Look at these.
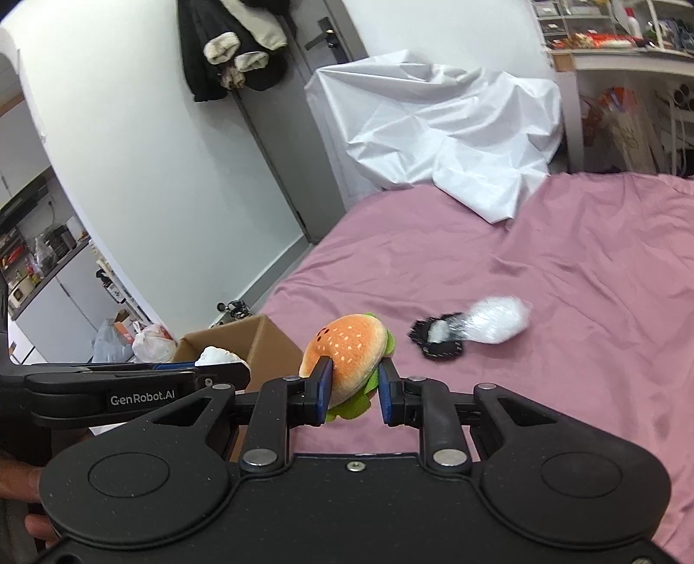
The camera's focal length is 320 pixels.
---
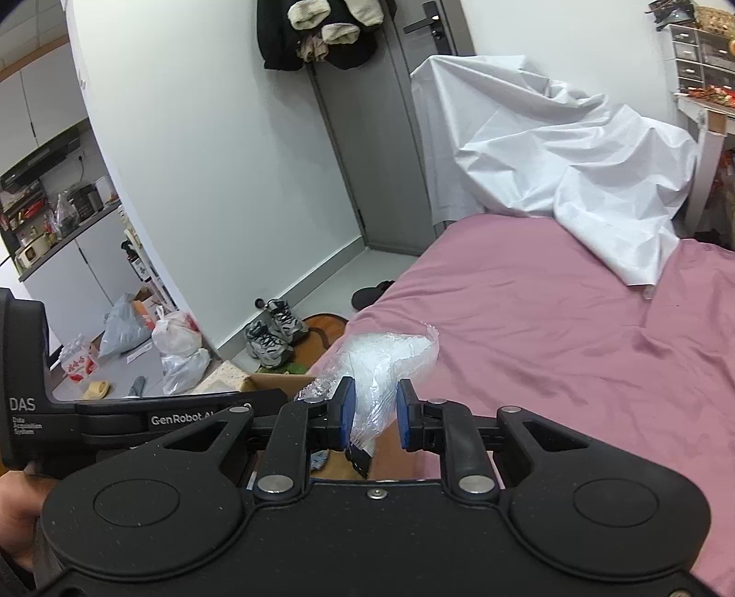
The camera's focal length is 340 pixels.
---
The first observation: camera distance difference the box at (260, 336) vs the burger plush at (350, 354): 18 cm
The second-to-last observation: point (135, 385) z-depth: 11 cm
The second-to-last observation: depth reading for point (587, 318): 26 cm
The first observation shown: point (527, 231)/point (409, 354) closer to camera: point (409, 354)
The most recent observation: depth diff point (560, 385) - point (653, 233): -12 cm
